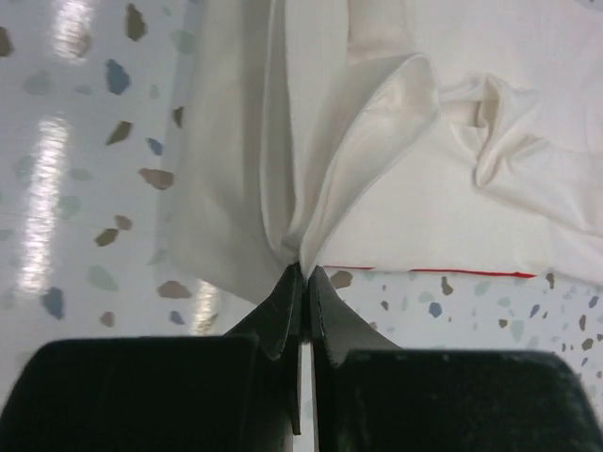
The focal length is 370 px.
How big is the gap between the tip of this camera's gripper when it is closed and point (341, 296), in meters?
0.142

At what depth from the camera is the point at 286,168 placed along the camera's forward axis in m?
0.160

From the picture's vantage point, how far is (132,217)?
0.223 m

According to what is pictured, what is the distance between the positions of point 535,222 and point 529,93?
0.388ft

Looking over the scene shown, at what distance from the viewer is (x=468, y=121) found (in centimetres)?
30.3

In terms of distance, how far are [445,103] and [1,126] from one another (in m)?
0.291

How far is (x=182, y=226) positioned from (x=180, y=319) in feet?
0.218

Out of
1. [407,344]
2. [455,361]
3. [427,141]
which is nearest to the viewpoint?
[455,361]

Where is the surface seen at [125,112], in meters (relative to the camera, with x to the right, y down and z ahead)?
(-0.106, -0.069, 0.213)

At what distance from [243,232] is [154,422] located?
166 mm

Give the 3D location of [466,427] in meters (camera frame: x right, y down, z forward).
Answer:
(0.013, 0.016, 0.029)

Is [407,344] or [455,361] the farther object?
[407,344]

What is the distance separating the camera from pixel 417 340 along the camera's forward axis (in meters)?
0.319

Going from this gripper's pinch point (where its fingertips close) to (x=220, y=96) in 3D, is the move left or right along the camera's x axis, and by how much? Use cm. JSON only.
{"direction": "left", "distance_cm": 4.7}

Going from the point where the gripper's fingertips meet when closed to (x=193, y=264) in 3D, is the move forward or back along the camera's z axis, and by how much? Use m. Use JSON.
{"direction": "forward", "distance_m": 0.070}

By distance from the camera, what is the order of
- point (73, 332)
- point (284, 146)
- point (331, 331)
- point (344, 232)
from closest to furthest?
point (331, 331), point (284, 146), point (73, 332), point (344, 232)

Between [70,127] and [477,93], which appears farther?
[477,93]

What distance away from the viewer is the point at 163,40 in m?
0.215

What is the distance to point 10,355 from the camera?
8.29 inches

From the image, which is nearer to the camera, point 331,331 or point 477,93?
point 331,331

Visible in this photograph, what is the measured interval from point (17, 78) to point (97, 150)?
0.164 feet

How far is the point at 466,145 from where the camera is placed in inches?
12.12

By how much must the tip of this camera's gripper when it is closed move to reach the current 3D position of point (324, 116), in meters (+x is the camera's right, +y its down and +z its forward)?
(0.008, -0.070, 0.017)

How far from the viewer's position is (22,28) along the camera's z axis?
19.1 cm

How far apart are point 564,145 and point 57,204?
41.7 cm

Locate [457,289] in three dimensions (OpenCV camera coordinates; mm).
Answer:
(131, 51, 327)

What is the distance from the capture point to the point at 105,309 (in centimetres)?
22.5
